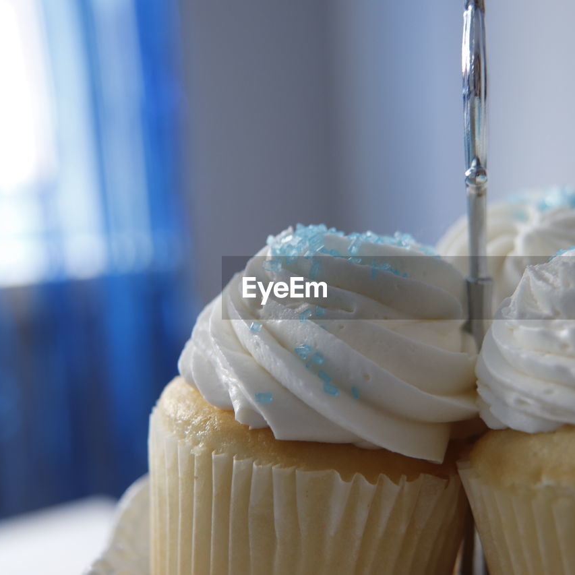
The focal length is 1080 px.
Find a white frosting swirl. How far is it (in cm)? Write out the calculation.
Position in the image: (354, 350)
Opposite edges: (187, 347), (474, 355)
Apparent size = sqrt((474 - 187)^2 + (355 - 347)^2) = 287 px
Physical size: about 6.1 cm
Depth = focal length * physical size / apparent size = 1080 * 6.1 / 287 = 23.0 cm
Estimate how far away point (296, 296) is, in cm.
23.3
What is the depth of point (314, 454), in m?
0.227
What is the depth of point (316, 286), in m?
0.232
